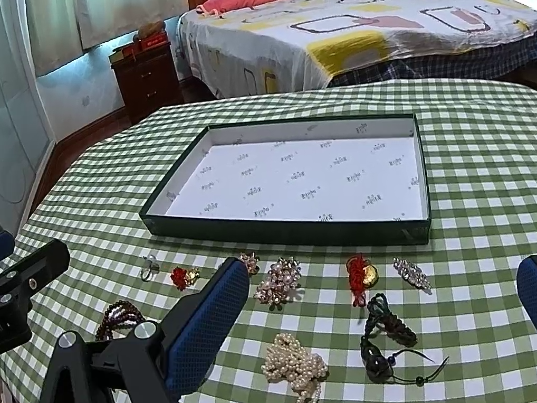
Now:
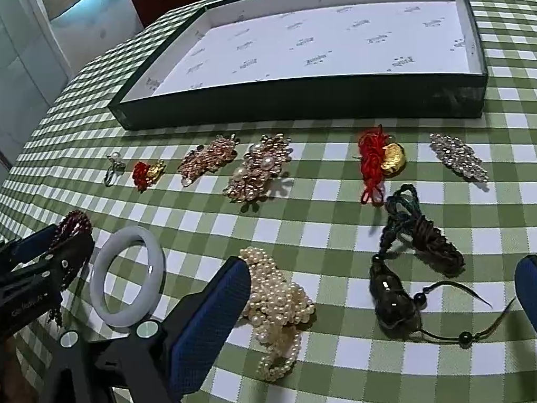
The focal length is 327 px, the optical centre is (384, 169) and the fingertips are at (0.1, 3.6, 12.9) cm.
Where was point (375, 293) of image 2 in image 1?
[365, 357]
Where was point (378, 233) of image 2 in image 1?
[363, 323]
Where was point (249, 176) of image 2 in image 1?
[274, 287]
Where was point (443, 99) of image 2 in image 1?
[401, 235]
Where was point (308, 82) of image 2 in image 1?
[310, 224]
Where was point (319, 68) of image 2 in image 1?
[312, 203]
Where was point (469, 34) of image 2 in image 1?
[422, 175]
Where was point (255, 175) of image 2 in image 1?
[279, 286]
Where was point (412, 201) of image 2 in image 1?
[383, 303]
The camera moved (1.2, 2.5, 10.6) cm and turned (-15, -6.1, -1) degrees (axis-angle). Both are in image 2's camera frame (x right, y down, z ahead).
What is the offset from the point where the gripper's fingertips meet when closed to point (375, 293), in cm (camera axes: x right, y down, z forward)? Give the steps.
In image 1: (365, 357)
Lens distortion: too large to triangulate
Depth ≈ 13.3 cm
Right of the camera ≈ -0.4 cm
Down from the camera ≈ 5.3 cm
From the fingertips = (right, down, depth) - fingertips = (-0.4, 5.3, 13.3) - (0.1, 3.6, 12.9) = (-0.5, 1.7, 0.4) cm
Between the fingers? maybe
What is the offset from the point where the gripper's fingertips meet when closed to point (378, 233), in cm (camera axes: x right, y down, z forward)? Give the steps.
In image 1: (363, 323)
Lens distortion: too large to triangulate
Depth ≈ 16.1 cm
Right of the camera = (x - centre x) × depth / focal length = (378 - 384) × 16.1 / 327 = -0.3 cm
Down from the camera = (y - centre y) × depth / focal length = (233 - 169) × 16.1 / 327 = 3.2 cm
From the fingertips = (right, down, depth) - fingertips = (-0.3, 3.2, 16.1) - (0.1, 3.6, 12.9) = (-0.4, -0.4, 3.2) cm
Between the fingers? no
